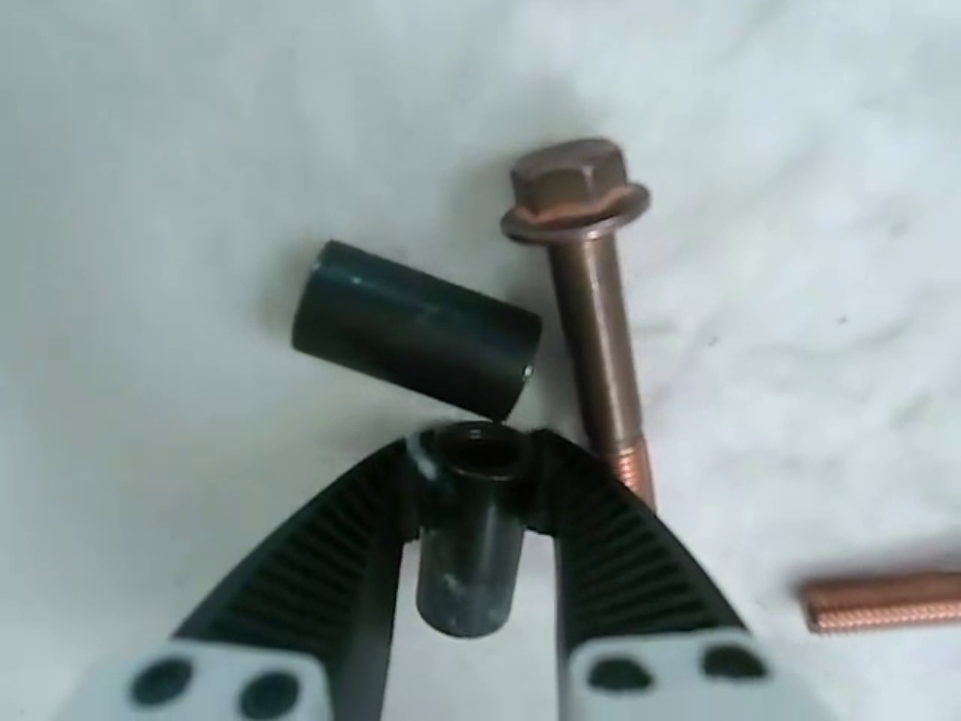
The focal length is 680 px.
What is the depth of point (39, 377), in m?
0.121
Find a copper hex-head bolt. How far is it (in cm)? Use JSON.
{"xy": [593, 316], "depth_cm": 10.8}
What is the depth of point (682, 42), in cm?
9.7
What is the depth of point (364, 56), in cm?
9.8
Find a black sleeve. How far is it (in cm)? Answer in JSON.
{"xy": [469, 558], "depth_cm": 11.9}
